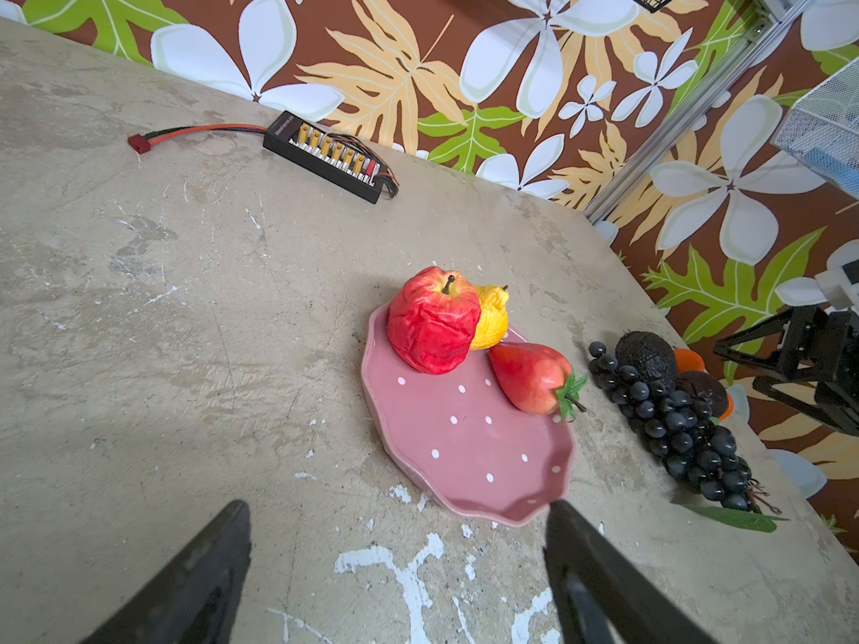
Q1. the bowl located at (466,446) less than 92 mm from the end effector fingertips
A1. No

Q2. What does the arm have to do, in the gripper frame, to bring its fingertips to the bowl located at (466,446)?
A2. Right: 51 mm, down: 117 mm, forward: 141 mm

